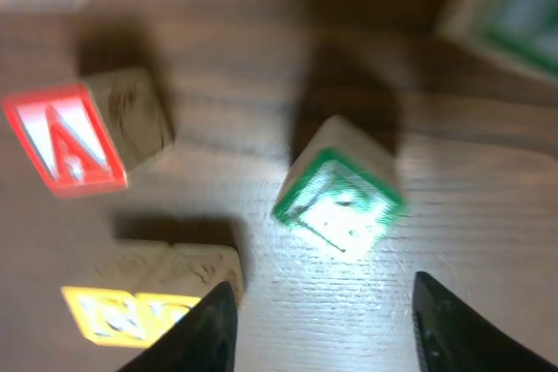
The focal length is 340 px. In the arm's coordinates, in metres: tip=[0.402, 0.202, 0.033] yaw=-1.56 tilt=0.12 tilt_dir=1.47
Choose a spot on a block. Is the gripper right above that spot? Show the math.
Block: at (90, 127)
Going straight down, the gripper lands at: (329, 226)
Error right in the image ≈ -0.065 m
Error up in the image ≈ 0.047 m
Image right, in the arm's axes = (cos(yaw), sin(yaw)) = (cos(-1.56), sin(-1.56)) = (0.011, -1.000)
Image up, in the arm's axes = (-sin(yaw), cos(yaw)) = (1.000, 0.011)
Move = error right × image right + error up × image up = -0.065 × (0.011, -1.000) + 0.047 × (1.000, 0.011) = (0.046, 0.066) m
Goal = tip + move = (0.402, 0.202) + (0.046, 0.066) = (0.448, 0.268) m
Length of the move = √(0.046² + 0.066²) = 0.080 m
Lined up (within 0.02 m)? 0.080 ≥ 0.02, so no
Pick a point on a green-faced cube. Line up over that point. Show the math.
Green-faced cube: at (554, 39)
Going straight down, the gripper lands at: (329, 226)
Error right in the image ≈ 0.050 m
Error up in the image ≈ 0.069 m
Image right, in the arm's axes = (cos(yaw), sin(yaw)) = (cos(-1.56), sin(-1.56)) = (0.011, -1.000)
Image up, in the arm's axes = (-sin(yaw), cos(yaw)) = (1.000, 0.011)
Move = error right × image right + error up × image up = 0.050 × (0.011, -1.000) + 0.069 × (1.000, 0.011) = (0.070, -0.049) m
Goal = tip + move = (0.402, 0.202) + (0.070, -0.049) = (0.472, 0.153) m
Length of the move = √(0.070² + (-0.049)²) = 0.085 m
Lined up to begin with (within 0.02 m)? 0.085 ≥ 0.02, so no
